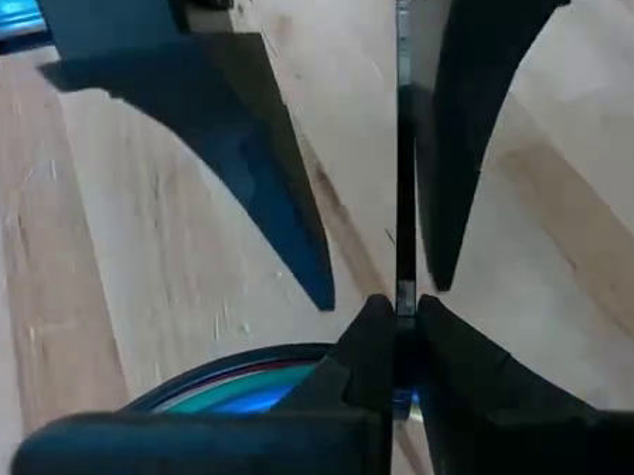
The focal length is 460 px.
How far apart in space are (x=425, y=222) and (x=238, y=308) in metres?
0.075

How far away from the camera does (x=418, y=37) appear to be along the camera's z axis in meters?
0.095

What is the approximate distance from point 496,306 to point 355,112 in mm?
98

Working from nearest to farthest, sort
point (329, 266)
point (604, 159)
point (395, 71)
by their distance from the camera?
point (329, 266)
point (604, 159)
point (395, 71)

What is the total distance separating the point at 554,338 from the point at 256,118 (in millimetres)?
115

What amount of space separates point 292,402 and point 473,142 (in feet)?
0.212

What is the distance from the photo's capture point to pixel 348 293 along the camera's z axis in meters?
0.154

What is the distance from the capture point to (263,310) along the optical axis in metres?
0.153

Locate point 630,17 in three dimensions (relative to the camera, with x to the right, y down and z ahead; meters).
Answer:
(0.155, -0.109, 0.210)

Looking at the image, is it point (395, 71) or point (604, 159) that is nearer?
point (604, 159)

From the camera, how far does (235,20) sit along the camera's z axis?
22.4 cm

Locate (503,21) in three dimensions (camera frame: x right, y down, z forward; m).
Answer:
(0.032, -0.037, 0.076)

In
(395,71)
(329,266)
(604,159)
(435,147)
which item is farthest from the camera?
(395,71)

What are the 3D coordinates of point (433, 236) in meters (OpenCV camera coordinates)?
(0.028, 0.000, 0.106)

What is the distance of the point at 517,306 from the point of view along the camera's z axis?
0.147 meters

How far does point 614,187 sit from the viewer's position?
0.165 m

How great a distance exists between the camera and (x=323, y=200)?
17.2 cm

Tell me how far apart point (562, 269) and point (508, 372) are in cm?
10.4

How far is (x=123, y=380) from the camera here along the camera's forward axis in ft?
0.481

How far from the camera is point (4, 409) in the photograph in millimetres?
146

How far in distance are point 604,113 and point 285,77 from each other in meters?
0.139

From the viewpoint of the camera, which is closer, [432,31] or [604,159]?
[432,31]

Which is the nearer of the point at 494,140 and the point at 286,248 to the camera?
the point at 286,248
